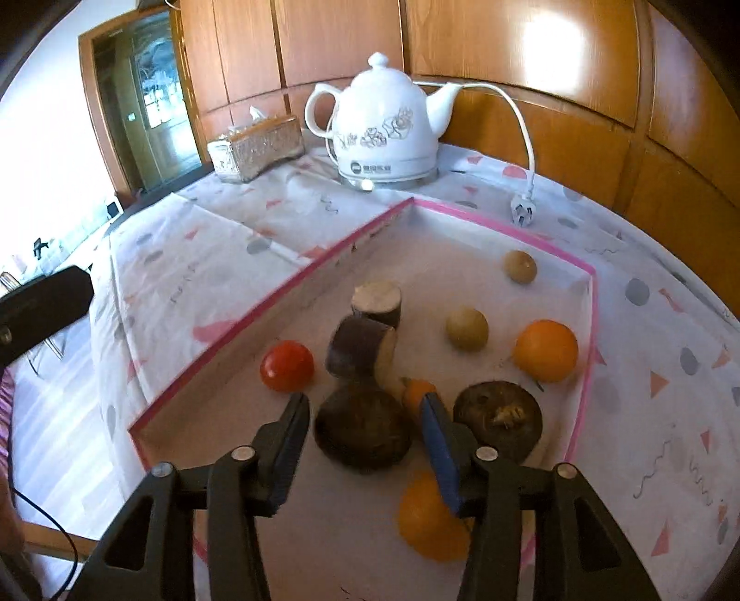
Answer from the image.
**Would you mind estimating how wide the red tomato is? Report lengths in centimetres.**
3.2 centimetres

